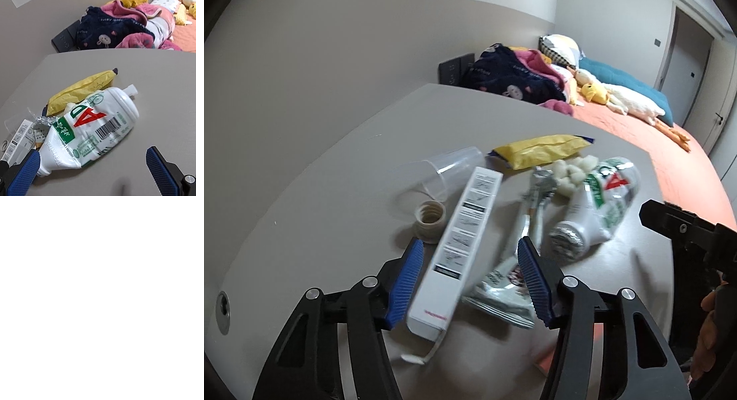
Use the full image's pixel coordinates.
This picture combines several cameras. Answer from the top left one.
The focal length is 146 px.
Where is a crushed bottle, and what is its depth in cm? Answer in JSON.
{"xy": [93, 126], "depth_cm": 15.9}
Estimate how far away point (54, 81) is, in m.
0.340
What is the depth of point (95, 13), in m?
0.465
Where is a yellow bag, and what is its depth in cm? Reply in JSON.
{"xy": [81, 91], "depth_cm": 24.5}
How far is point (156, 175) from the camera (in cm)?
8.9
